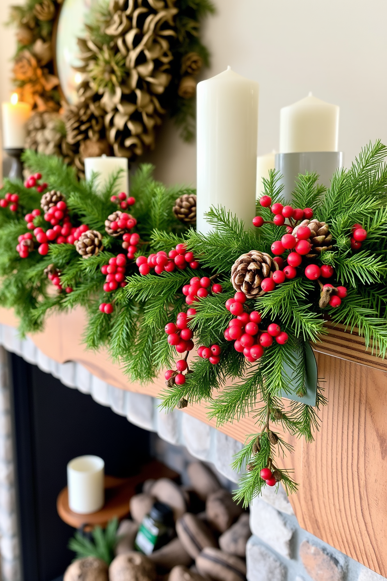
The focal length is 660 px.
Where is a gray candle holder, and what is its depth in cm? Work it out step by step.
Location: (305, 165)
Endpoints: (281, 173), (342, 158)
Span in pixels = √((342 - 281)² + (173 - 158)²) = 63 px
Real span ≈ 9.9 cm
Depth = focal length × real span / span in pixels = 660 × 9.9 / 63 = 103.7 cm
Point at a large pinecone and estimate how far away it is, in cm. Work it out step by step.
Location: (252, 272)
Endpoints: (238, 290), (265, 253)
Span in pixels = √((265 - 238)² + (290 - 253)²) = 46 px
Real span ≈ 5.7 cm
Depth = focal length × real span / span in pixels = 660 × 5.7 / 46 = 81.8 cm
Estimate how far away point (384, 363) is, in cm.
84.2
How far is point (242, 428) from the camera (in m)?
1.113
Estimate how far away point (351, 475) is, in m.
0.942
